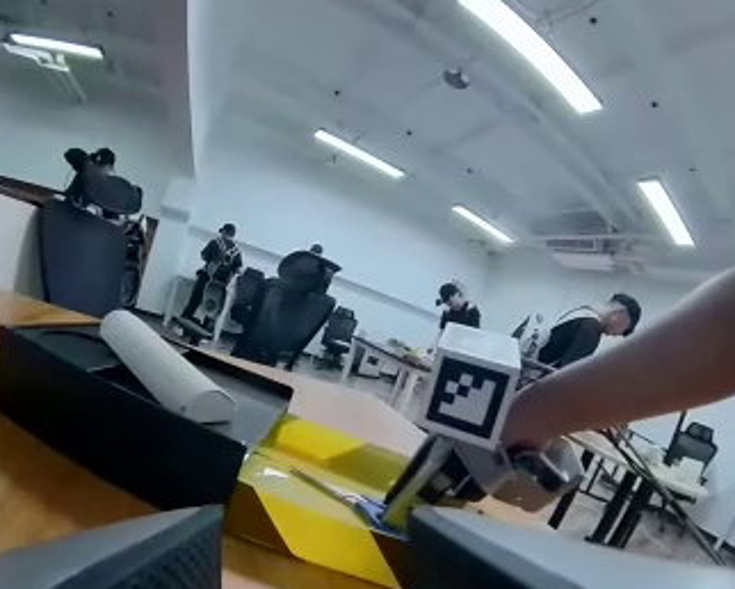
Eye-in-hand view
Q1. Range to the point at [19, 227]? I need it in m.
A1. Looks like 0.567 m.

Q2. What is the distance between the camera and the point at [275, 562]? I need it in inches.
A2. 7.7 in.

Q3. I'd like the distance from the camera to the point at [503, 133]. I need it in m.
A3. 3.828 m.

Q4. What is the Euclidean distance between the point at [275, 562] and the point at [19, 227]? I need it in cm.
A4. 90.7 cm or so.

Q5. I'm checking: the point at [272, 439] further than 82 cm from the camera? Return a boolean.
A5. False

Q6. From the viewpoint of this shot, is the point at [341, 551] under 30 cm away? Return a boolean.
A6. True

